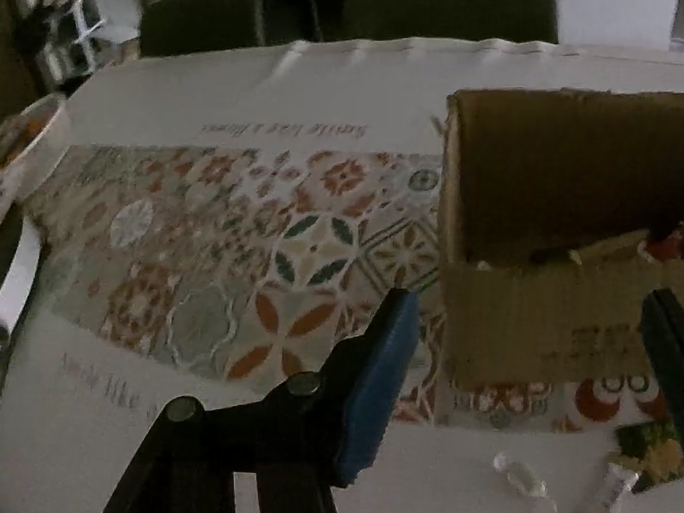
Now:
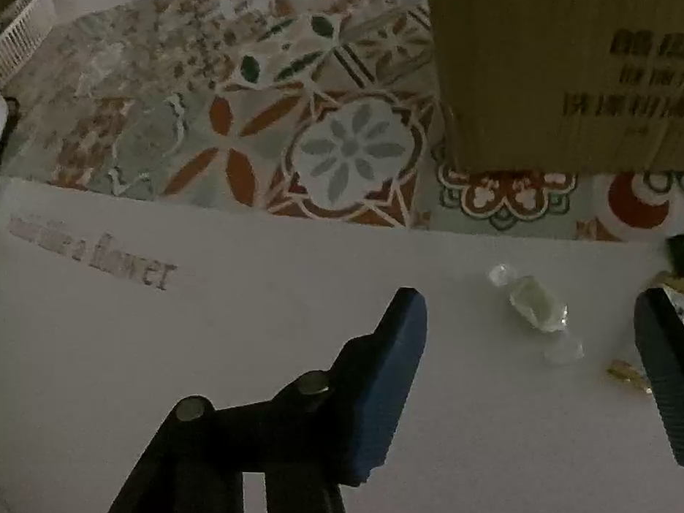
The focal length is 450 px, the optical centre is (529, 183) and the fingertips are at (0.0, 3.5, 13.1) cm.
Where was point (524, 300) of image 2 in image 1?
[516, 477]
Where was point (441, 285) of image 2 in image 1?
[459, 466]
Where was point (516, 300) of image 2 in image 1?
[511, 477]
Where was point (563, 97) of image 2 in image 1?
[540, 355]
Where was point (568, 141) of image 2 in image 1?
[544, 369]
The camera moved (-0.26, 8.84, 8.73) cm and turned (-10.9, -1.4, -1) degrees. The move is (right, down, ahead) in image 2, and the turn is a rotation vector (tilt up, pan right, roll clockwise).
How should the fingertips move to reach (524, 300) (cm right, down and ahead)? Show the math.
Same point in image 1: (516, 477)
Lens distortion: too large to triangulate
Depth ≈ 18.3 cm
Right of the camera = (x − centre x) × depth ÷ focal length = (524 − 529) × 18.3 ÷ 450 = -0.2 cm
Down from the camera = (y − centre y) × depth ÷ focal length = (300 − 183) × 18.3 ÷ 450 = 4.8 cm
From the fingertips = (right, down, depth) − fingertips = (-0.2, 4.8, 18.3) − (0.0, 3.5, 13.1) = (-0.2, 1.3, 5.2) cm
Between the fingers? no
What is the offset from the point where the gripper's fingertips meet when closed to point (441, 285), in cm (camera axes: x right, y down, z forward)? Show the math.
Same point in image 1: (459, 466)
Lens distortion: too large to triangulate
Depth ≈ 19.4 cm
Right of the camera = (x − centre x) × depth ÷ focal length = (441 − 529) × 19.4 ÷ 450 = -3.8 cm
Down from the camera = (y − centre y) × depth ÷ focal length = (285 − 183) × 19.4 ÷ 450 = 4.4 cm
From the fingertips = (right, down, depth) − fingertips = (-3.8, 4.4, 19.4) − (0.0, 3.5, 13.1) = (-3.8, 0.9, 6.3) cm
Between the fingers? no
